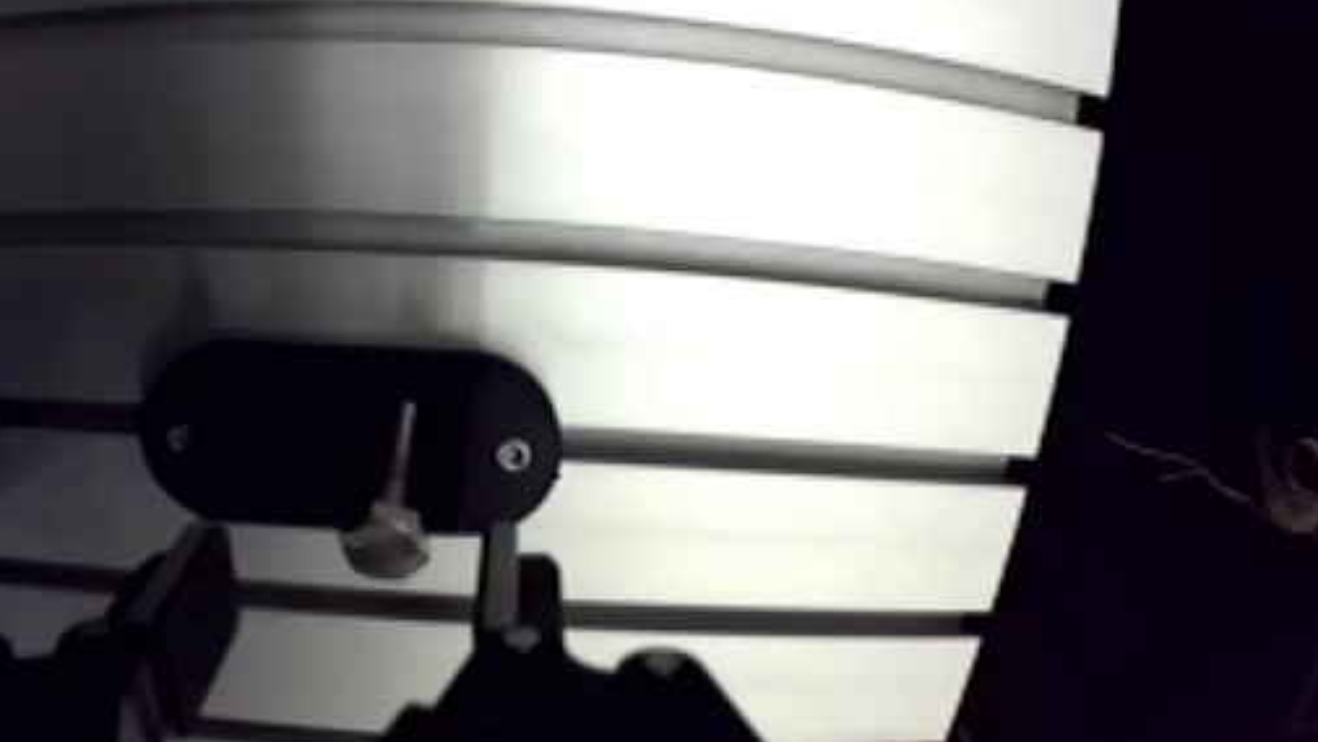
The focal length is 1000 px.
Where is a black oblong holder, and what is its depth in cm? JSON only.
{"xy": [272, 415], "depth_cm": 23.2}
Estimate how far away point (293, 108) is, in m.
0.212
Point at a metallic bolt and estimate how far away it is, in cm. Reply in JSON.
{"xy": [514, 454], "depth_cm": 23.7}
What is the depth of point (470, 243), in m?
0.231
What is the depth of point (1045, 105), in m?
0.219
